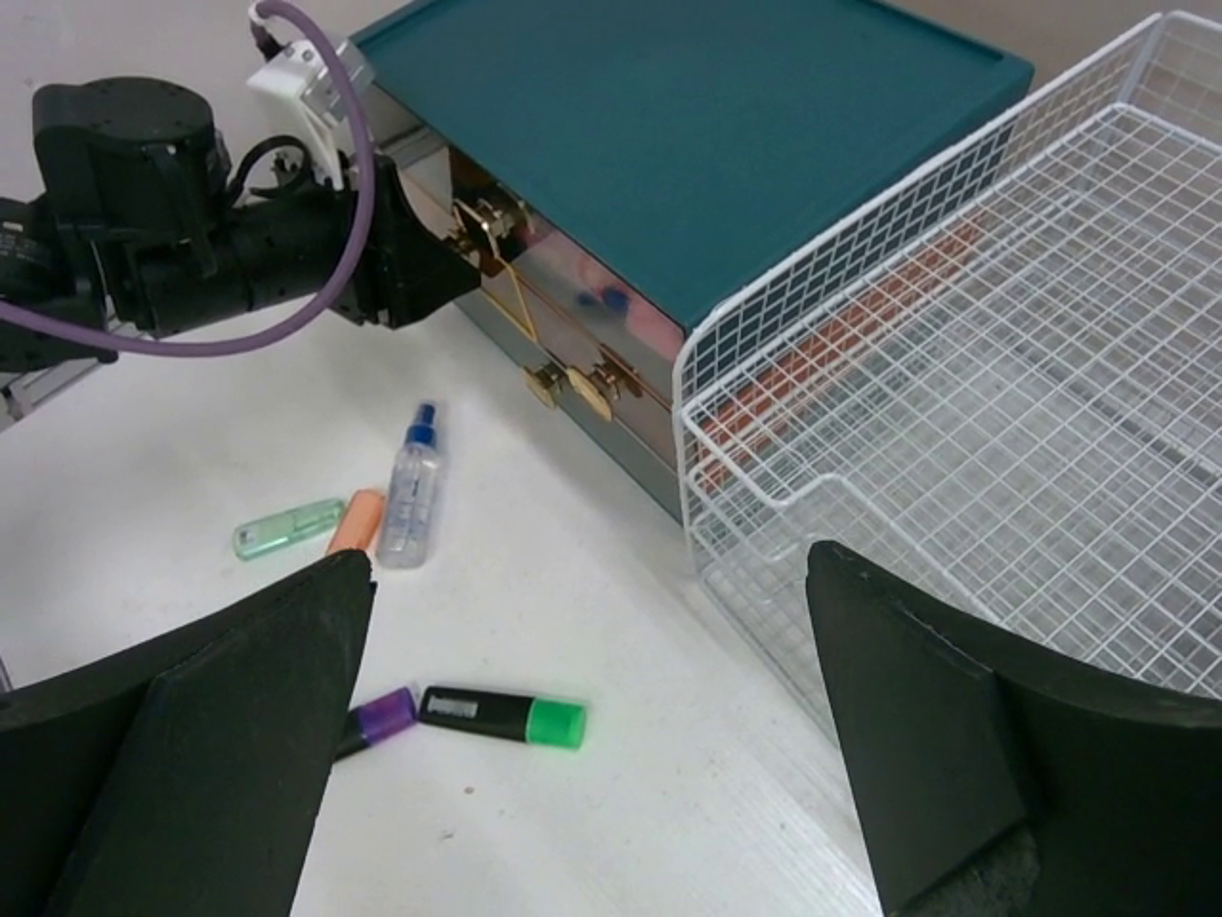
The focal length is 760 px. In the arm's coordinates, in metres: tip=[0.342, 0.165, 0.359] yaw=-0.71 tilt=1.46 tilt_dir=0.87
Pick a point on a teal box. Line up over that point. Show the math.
Teal box: pixel (680, 142)
Going straight down, the gripper lands at: (675, 824)
Offset right in the image ≈ 0.029 m
Offset up in the image ≈ 0.270 m
Image right, in the arm's axes = (cos(yaw), sin(yaw)) = (cos(-0.71), sin(-0.71)) = (0.758, -0.652)
Image up, in the arm's axes = (-sin(yaw), cos(yaw)) = (0.652, 0.758)
Move = offset right × image right + offset up × image up = 0.029 × (0.758, -0.652) + 0.270 × (0.652, 0.758) = (0.198, 0.186) m
New position = tip + move = (0.342, 0.165) + (0.198, 0.186) = (0.540, 0.351) m
Distance to move = √(0.198² + 0.186²) = 0.272 m
Lined up before moving (within 0.02 m)? 0.272 ≥ 0.02, so no
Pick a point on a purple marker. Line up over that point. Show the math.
Purple marker: pixel (384, 717)
Going straight down, the gripper lands at: (675, 824)
Offset right in the image ≈ -0.176 m
Offset up in the image ≈ 0.062 m
Image right, in the arm's axes = (cos(yaw), sin(yaw)) = (cos(-0.71), sin(-0.71)) = (0.758, -0.652)
Image up, in the arm's axes = (-sin(yaw), cos(yaw)) = (0.652, 0.758)
Move = offset right × image right + offset up × image up = -0.176 × (0.758, -0.652) + 0.062 × (0.652, 0.758) = (-0.093, 0.162) m
New position = tip + move = (0.342, 0.165) + (-0.093, 0.162) = (0.249, 0.327) m
Distance to move = √((-0.093)² + 0.162²) = 0.187 m
Lined up before moving (within 0.02 m)? 0.187 ≥ 0.02, so no
